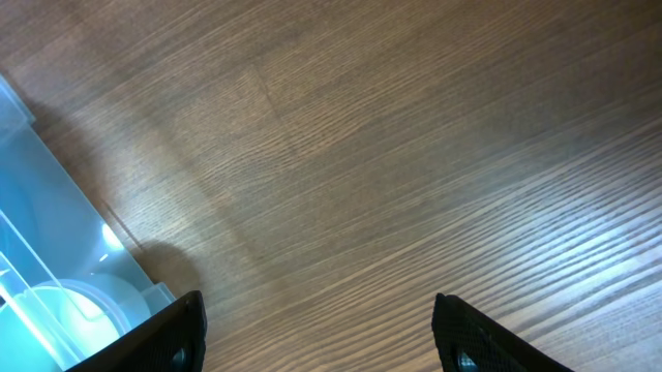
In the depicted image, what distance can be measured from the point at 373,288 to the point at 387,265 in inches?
1.07

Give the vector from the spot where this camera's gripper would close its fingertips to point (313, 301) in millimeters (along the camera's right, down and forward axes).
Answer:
(-14, 80, 236)

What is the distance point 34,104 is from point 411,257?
0.40 m

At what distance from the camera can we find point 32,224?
12.63 inches

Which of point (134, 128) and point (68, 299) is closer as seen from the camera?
point (68, 299)

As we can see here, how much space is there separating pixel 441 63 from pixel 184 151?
0.829 ft

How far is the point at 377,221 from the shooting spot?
31.9 centimetres

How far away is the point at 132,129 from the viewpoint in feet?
1.06

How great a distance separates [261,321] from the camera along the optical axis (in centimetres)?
33.6

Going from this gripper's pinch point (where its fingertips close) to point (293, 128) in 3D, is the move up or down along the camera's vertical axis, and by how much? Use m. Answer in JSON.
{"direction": "up", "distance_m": 0.087}

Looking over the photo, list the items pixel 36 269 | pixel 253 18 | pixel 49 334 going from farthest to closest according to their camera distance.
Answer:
pixel 253 18 → pixel 36 269 → pixel 49 334

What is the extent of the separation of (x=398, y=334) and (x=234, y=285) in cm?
17.0

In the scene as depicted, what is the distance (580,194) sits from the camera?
30.7 centimetres

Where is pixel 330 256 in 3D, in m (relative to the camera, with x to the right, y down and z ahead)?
(0.003, 0.070, 0.325)

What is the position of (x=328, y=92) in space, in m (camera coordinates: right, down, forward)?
(0.001, -0.085, 0.309)

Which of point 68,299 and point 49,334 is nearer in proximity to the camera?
point 49,334

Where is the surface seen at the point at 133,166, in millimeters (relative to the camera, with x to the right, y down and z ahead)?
(-189, -17, 326)

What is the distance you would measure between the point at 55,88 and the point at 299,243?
28.0 centimetres

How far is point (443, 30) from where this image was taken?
29.8 centimetres

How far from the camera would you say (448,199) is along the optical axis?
31.4 cm

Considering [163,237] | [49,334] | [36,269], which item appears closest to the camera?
[49,334]

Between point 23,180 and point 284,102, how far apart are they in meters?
0.26

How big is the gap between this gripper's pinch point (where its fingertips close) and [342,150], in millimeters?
229

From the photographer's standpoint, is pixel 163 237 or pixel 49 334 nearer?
pixel 49 334

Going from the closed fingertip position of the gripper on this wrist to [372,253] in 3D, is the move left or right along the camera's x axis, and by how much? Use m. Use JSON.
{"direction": "right", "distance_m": 0.043}

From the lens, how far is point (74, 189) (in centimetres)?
33.0

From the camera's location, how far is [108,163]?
327 millimetres
